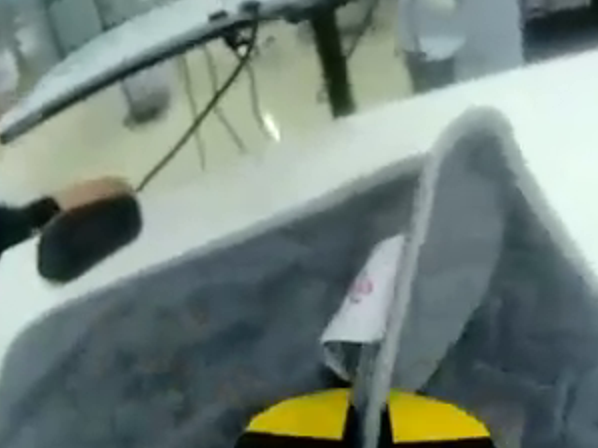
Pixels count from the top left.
Question: Which one's nearer, the spot at pixel (13, 295) or the spot at pixel (1, 93)? Tell me briefly.
Answer: The spot at pixel (13, 295) is closer to the camera.

Question: Which one is closer up, the spot at pixel (279, 393) or the spot at pixel (557, 193)? Tell me briefly.
Answer: Closer: the spot at pixel (279, 393)

Question: The spot at pixel (515, 15) vs the spot at pixel (447, 385): how much deeper into the scene is the first? Tell me briefly.
Answer: Roughly 140.4 centimetres.

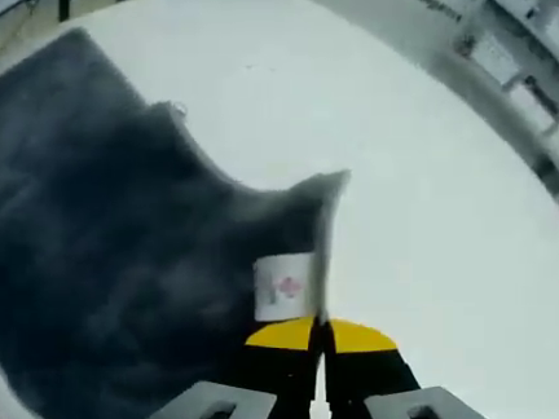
Question: Which one's nearer, the spot at pixel (158, 69) or the spot at pixel (342, 261)? Tell me briefly.
Answer: The spot at pixel (342, 261) is closer to the camera.

Question: Which one is closer up, the spot at pixel (197, 43) or the spot at pixel (114, 357)? Tell me briefly.
Answer: Closer: the spot at pixel (114, 357)

Question: The spot at pixel (308, 101) vs the spot at pixel (96, 298): how much deeper into the scene is the first? Tell me briefly.
Answer: Roughly 21.9 centimetres.

